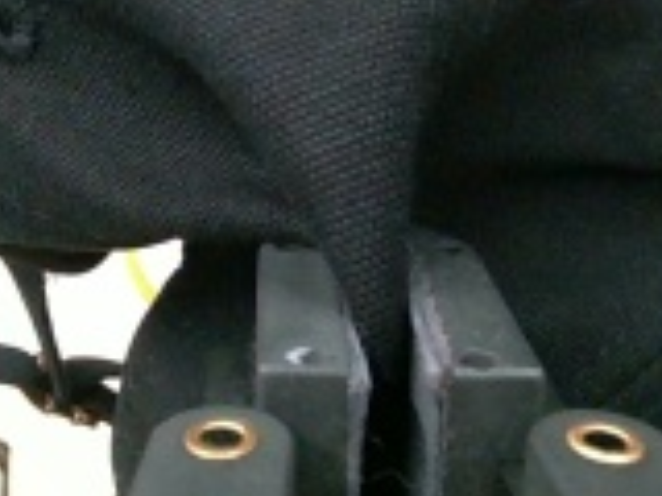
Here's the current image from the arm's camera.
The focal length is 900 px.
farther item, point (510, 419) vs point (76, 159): point (76, 159)
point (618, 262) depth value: 0.122 metres
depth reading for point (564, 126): 0.112 metres
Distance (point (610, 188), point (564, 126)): 0.015 metres
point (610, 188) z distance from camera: 0.122 metres
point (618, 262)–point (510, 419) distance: 0.051 metres
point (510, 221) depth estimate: 0.118 metres
